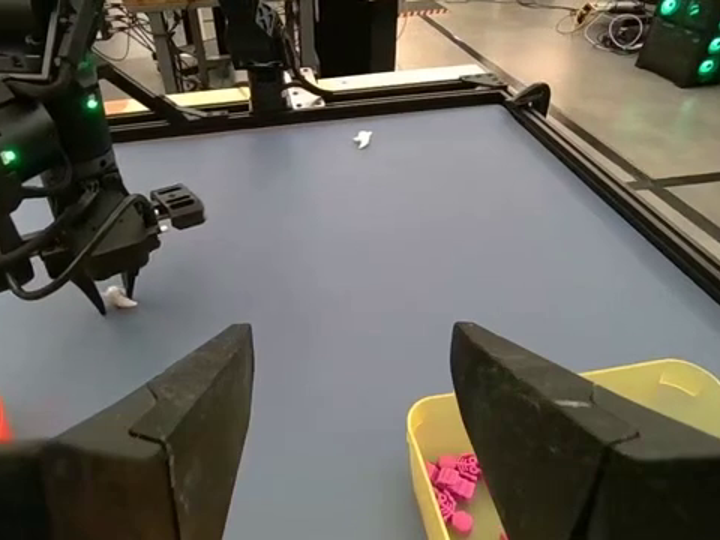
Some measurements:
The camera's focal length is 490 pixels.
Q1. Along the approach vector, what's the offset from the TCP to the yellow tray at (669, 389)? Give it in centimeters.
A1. ~16.3 cm.

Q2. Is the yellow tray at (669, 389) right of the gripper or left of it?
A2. Right.

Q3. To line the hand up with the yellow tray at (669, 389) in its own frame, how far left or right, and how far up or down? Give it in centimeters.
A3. Right 21.7 cm, down 12.3 cm.

